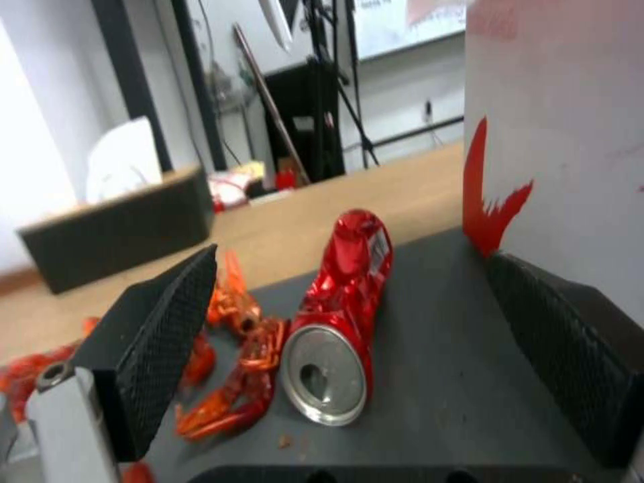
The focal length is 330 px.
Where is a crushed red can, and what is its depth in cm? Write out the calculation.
Position in the image: (327, 380)
Edges: (298, 310), (373, 322)
Span in the image = sqrt((373 - 298)**2 + (322 - 310)**2) = 76 px
Physical span ~ 5.2 cm
Distance = focal length * physical span / span in the image = 330 * 5.2 / 76 = 22.6 cm
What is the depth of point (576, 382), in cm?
8.0
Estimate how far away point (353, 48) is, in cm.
203.5
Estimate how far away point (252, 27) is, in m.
2.332
